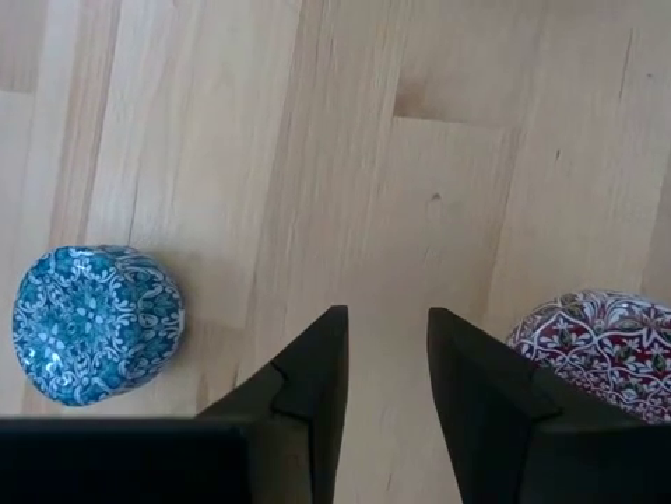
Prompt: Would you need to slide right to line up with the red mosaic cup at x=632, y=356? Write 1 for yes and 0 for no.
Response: 1

